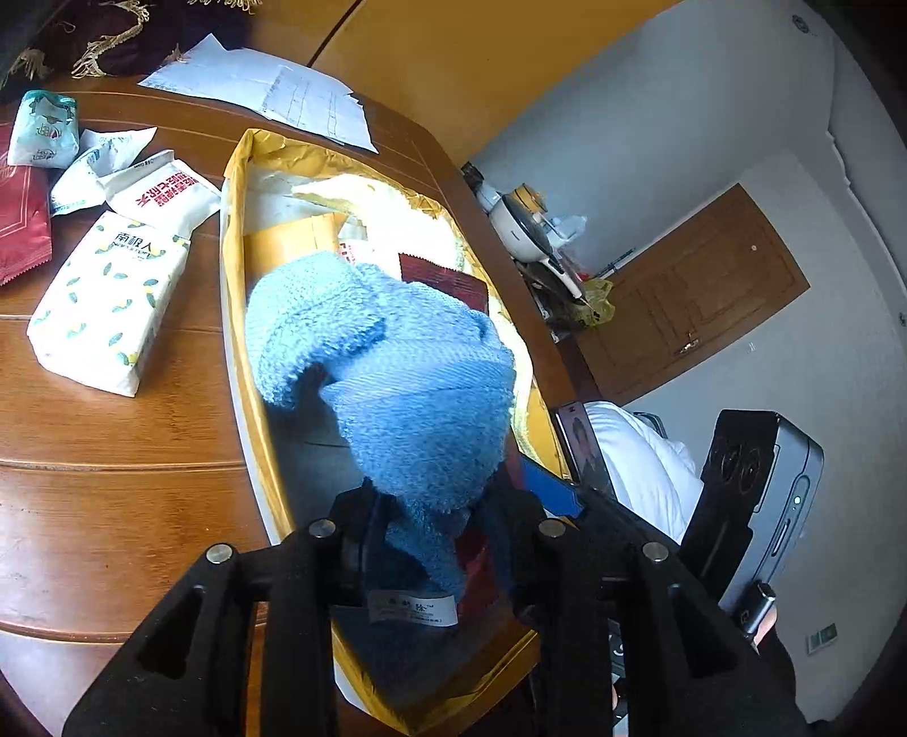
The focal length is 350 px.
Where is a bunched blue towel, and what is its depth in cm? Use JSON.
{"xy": [397, 375], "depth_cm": 8.4}
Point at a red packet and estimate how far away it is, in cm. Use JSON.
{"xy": [448, 281], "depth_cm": 16.4}
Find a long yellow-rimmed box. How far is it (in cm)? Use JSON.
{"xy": [233, 318], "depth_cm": 10.0}
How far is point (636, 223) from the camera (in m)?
2.01
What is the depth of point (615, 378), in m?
2.57
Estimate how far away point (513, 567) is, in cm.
7.1
